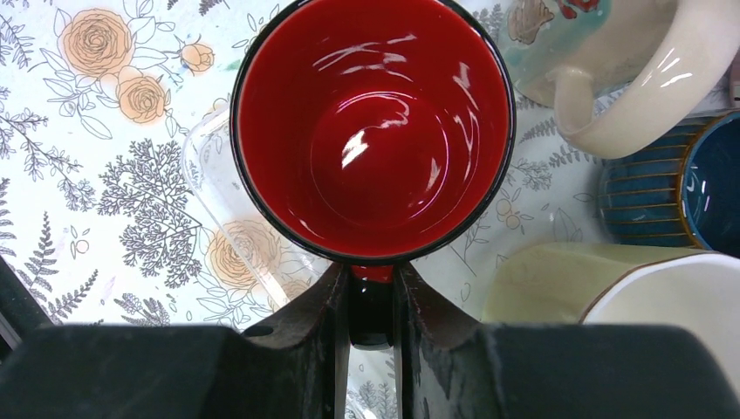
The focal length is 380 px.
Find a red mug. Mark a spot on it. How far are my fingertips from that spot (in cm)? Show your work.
Where the fingertips would meet: at (371, 260), depth ≈ 14.9 cm
Red mug: at (373, 118), depth ≈ 15.4 cm
Ahead = object depth - fingertip depth = 15.4 - 14.9 = 0.5 cm
Right of the fingertips ≈ 0.1 cm
Down from the fingertips ≈ -5.7 cm
Straight-line distance = √(ahead² + right² + down²) = √(0.5² + 0.1² + (-5.7)²) = 5.7 cm
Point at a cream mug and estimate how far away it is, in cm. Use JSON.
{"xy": [564, 283], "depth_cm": 13.2}
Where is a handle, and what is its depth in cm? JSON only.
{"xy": [687, 65], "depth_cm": 9.8}
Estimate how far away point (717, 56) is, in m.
0.097
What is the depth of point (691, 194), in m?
0.220
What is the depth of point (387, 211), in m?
0.156
